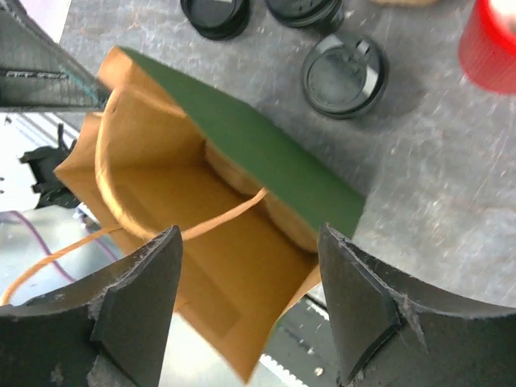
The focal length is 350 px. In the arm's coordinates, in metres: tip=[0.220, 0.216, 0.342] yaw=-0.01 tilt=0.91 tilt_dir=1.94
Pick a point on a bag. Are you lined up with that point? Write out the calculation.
Bag: pixel (142, 187)
Where the gripper would land if lowered straight down: (362, 192)
Error right in the image ≈ -0.170 m
Error up in the image ≈ 0.012 m
Image right, in the arm's axes = (cos(yaw), sin(yaw)) = (cos(-0.01), sin(-0.01)) = (1.000, -0.010)
Image up, in the arm's axes = (-sin(yaw), cos(yaw)) = (0.010, 1.000)
Move = error right * image right + error up * image up = -0.170 * (1.000, -0.010) + 0.012 * (0.010, 1.000) = (-0.170, 0.014) m
New position = tip + move = (0.220, 0.216) + (-0.170, 0.014) = (0.050, 0.230) m
Distance to move = sqrt((-0.170)^2 + 0.014^2) = 0.171 m
Lined up (within 0.02 m)? 0.171 >= 0.02, so no
